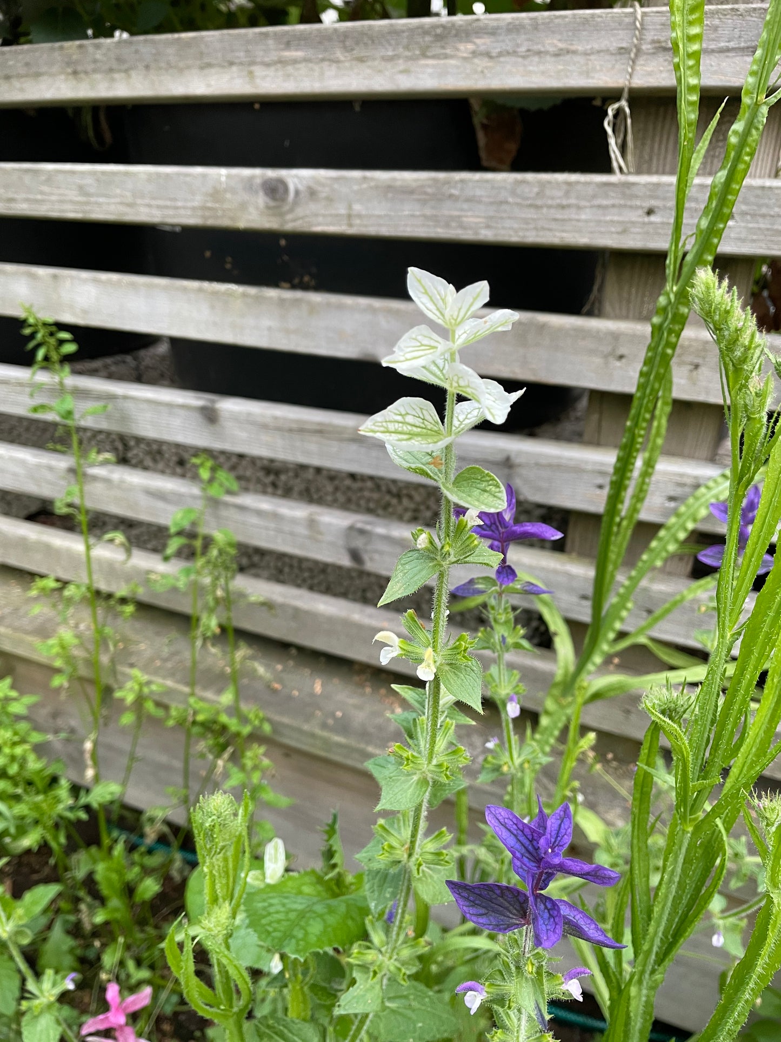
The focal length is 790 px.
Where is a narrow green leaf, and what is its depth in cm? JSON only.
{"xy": [477, 490], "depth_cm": 26.7}
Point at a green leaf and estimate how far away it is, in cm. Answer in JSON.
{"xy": [304, 915], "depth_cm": 39.3}
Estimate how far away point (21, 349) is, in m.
1.032
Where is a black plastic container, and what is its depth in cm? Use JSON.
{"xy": [347, 254], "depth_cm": 78.9}
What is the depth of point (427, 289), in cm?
25.2
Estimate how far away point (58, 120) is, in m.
0.959
